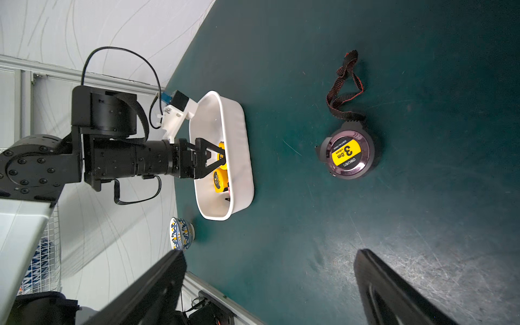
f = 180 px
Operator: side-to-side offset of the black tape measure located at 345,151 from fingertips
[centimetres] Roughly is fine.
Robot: right 9
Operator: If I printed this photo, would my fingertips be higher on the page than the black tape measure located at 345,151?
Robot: no
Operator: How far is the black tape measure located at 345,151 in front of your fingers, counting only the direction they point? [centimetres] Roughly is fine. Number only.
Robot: 13
